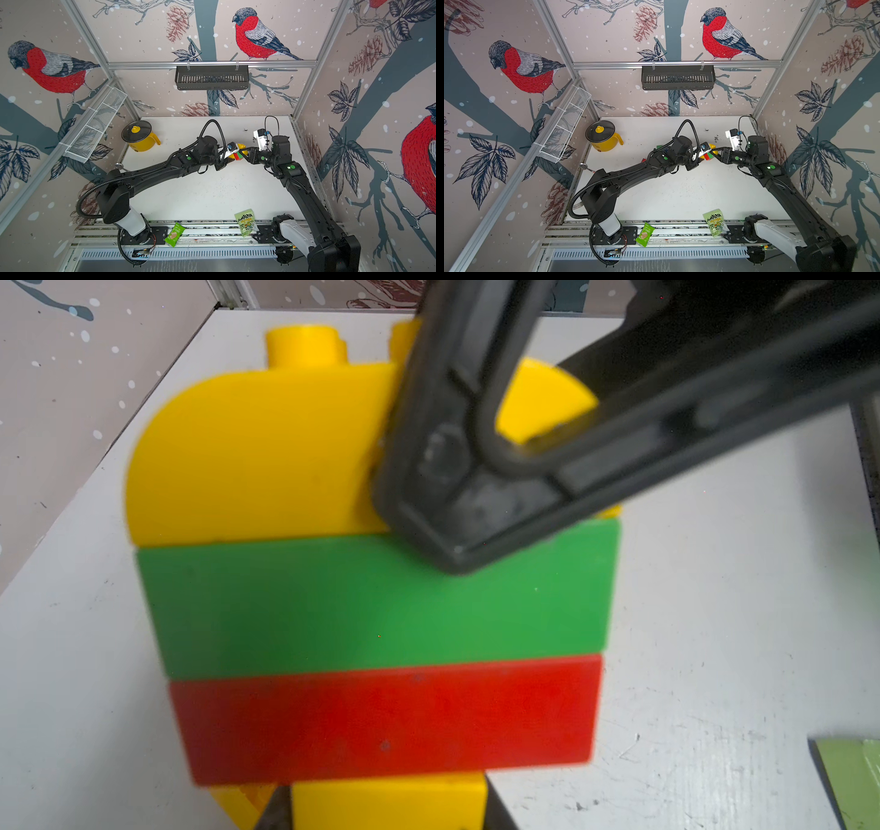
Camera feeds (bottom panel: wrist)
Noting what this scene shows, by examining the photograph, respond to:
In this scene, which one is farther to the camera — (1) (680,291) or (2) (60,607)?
(2) (60,607)

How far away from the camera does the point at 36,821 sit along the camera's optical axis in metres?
0.265

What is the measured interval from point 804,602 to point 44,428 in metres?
0.696

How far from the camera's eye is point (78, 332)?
0.407 metres

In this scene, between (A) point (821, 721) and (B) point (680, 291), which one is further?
(A) point (821, 721)

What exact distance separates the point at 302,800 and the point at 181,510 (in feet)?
0.157

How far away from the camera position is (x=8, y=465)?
14.45 inches

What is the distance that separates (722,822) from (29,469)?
2.144 feet

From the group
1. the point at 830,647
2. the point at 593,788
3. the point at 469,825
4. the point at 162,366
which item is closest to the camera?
the point at 469,825

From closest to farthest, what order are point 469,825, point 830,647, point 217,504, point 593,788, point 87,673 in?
point 217,504
point 469,825
point 593,788
point 830,647
point 87,673

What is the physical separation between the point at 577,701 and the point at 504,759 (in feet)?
0.047

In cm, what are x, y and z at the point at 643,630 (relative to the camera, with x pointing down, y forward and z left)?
(4.6, 30.1, -13.4)

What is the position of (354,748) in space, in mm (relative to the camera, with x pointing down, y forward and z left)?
(27, 62, 13)

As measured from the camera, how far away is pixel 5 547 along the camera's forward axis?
375 millimetres

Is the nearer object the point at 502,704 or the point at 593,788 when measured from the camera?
the point at 502,704

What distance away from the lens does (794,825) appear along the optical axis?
0.819ft

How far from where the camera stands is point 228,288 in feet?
1.882

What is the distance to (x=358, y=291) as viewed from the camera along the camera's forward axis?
55.0 centimetres

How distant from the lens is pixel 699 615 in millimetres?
303

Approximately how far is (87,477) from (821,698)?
0.692m

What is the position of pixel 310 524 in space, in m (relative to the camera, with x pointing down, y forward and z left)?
(-0.004, 0.048, 0.016)

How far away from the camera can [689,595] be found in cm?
31.0
